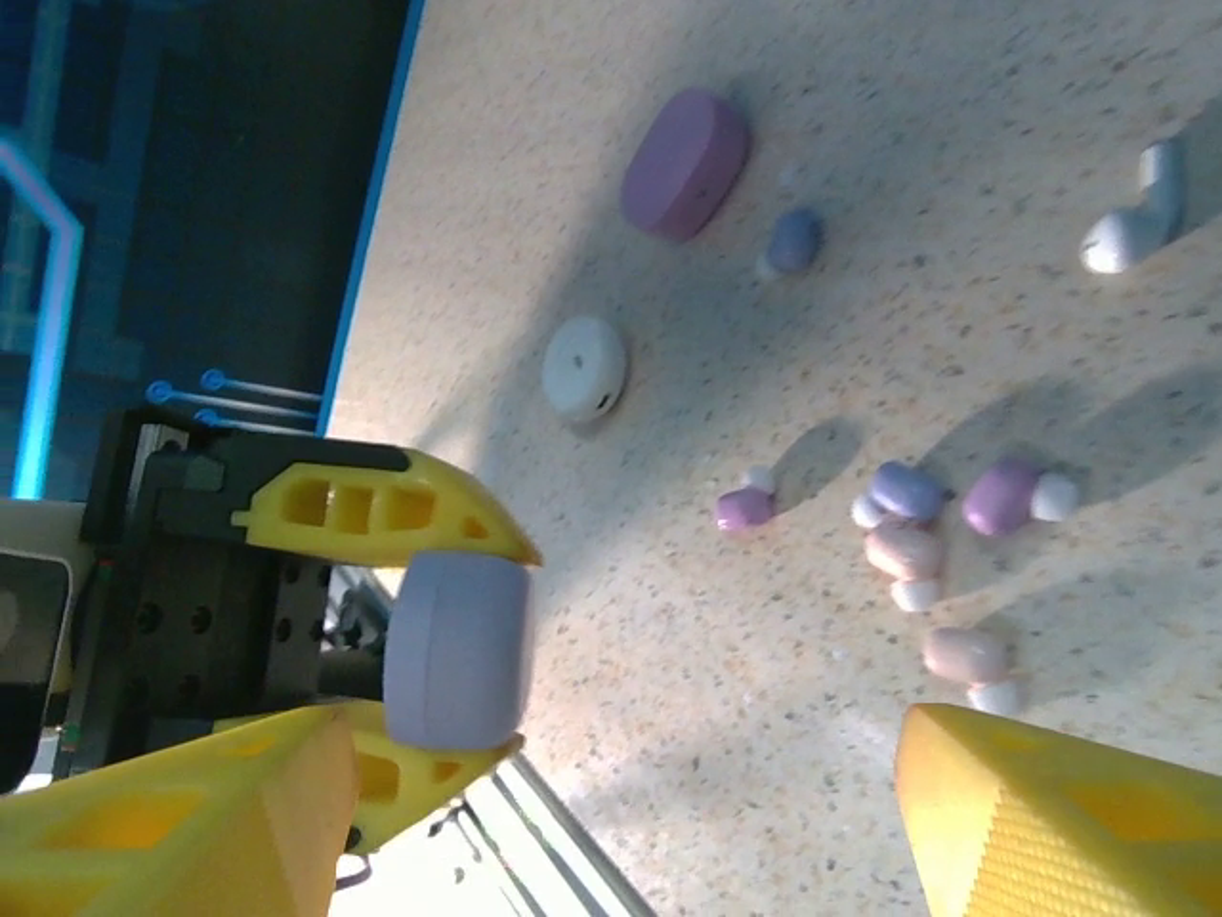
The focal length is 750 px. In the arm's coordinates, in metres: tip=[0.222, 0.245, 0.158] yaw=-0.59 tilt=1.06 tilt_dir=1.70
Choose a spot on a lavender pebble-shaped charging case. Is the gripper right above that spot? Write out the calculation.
Lavender pebble-shaped charging case: at (453, 648)
Where the gripper would land: (1079, 698)
Offset right in the picture ≈ -0.060 m
Offset up in the picture ≈ 0.013 m
Picture right, in the arm's axes = (cos(yaw), sin(yaw)) = (cos(-0.59), sin(-0.59)) = (0.831, -0.556)
Picture up, in the arm's axes = (-sin(yaw), cos(yaw)) = (0.556, 0.831)
Move = offset right * picture right + offset up * picture up = -0.060 * (0.831, -0.556) + 0.013 * (0.556, 0.831) = (-0.043, 0.044) m
Target = tip + move = (0.222, 0.245) + (-0.043, 0.044) = (0.179, 0.289) m
Distance to move = sqrt((-0.043)^2 + 0.044^2) = 0.062 m
Lined up (within 0.02 m)? 0.062 >= 0.02, so no
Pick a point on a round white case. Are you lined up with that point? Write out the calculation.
Round white case: at (583, 365)
Where the gripper would land: (1079, 698)
Offset right in the picture ≈ -0.172 m
Offset up in the picture ≈ 0.138 m
Picture right, in the arm's axes = (cos(yaw), sin(yaw)) = (cos(-0.59), sin(-0.59)) = (0.831, -0.556)
Picture up, in the arm's axes = (-sin(yaw), cos(yaw)) = (0.556, 0.831)
Move = offset right * picture right + offset up * picture up = -0.172 * (0.831, -0.556) + 0.138 * (0.556, 0.831) = (-0.066, 0.210) m
Target = tip + move = (0.222, 0.245) + (-0.066, 0.210) = (0.156, 0.455) m
Distance to move = sqrt((-0.066)^2 + 0.210^2) = 0.220 m
Lined up (within 0.02 m)? 0.220 >= 0.02, so no
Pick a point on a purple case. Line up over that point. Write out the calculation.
Purple case: at (686, 161)
Where the gripper would land: (1079, 698)
Offset right in the picture ≈ -0.098 m
Offset up in the picture ≈ 0.198 m
Picture right, in the arm's axes = (cos(yaw), sin(yaw)) = (cos(-0.59), sin(-0.59)) = (0.831, -0.556)
Picture up, in the arm's axes = (-sin(yaw), cos(yaw)) = (0.556, 0.831)
Move = offset right * picture right + offset up * picture up = -0.098 * (0.831, -0.556) + 0.198 * (0.556, 0.831) = (0.029, 0.219) m
Target = tip + move = (0.222, 0.245) + (0.029, 0.219) = (0.251, 0.464) m
Distance to move = sqrt(0.029^2 + 0.219^2) = 0.221 m
Lined up before the move (within 0.02 m)? 0.221 >= 0.02, so no
